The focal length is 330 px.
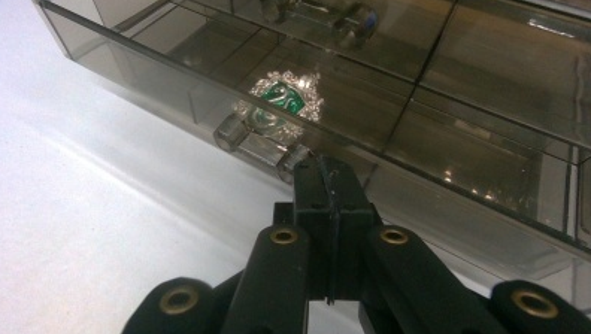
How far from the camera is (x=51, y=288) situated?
5.06 inches

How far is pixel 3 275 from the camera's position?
0.427 feet

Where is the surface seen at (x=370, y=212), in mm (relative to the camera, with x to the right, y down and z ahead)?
(18, 11, 76)

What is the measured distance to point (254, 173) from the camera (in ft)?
0.546

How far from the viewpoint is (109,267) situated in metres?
0.135

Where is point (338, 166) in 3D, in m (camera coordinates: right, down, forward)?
(0.012, 0.000, 0.093)

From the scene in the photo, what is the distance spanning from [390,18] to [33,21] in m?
0.257

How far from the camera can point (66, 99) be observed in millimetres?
186

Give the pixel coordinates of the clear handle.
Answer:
[260,139]

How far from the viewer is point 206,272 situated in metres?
0.137

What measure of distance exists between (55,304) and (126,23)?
131 millimetres

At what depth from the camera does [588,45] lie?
0.077m

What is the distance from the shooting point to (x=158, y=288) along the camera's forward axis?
0.192 feet

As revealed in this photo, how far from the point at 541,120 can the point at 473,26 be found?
0.116ft

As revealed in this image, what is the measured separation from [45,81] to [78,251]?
0.120 m

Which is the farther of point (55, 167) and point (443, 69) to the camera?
point (55, 167)

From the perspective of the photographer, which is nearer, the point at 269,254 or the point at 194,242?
the point at 269,254

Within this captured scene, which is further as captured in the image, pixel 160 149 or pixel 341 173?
pixel 160 149
